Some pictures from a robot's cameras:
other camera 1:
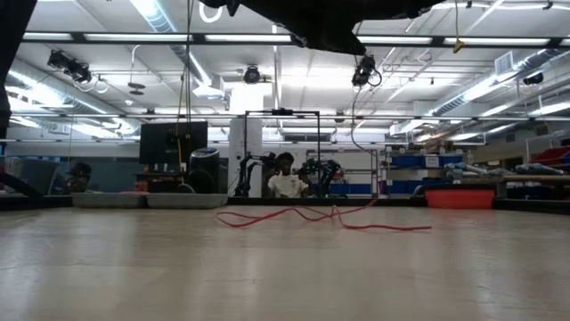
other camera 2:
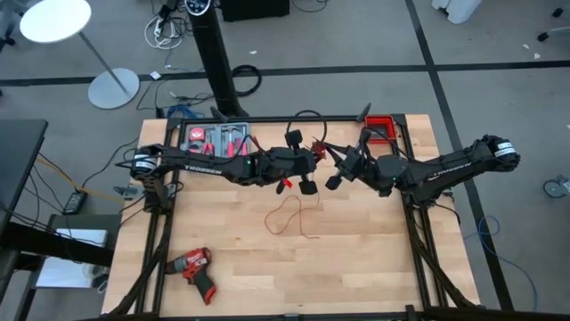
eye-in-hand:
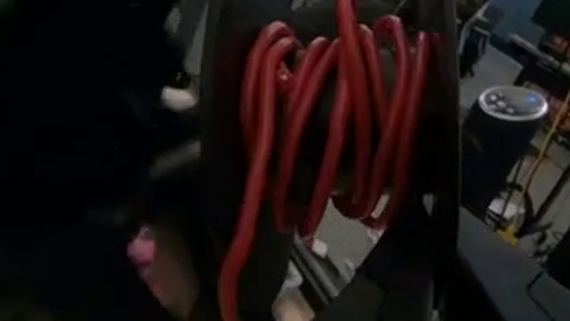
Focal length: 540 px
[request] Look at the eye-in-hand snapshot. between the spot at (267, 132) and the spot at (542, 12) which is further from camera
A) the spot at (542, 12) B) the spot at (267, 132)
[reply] A
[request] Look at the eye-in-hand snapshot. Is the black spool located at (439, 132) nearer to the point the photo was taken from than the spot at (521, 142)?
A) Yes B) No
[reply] A
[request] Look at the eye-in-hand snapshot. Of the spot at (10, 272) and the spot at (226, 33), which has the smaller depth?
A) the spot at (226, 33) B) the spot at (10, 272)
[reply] A
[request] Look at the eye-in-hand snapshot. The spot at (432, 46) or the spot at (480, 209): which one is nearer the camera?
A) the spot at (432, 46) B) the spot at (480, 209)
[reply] A
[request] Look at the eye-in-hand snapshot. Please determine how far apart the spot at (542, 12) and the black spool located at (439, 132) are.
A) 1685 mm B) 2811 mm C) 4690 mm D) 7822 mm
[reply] B
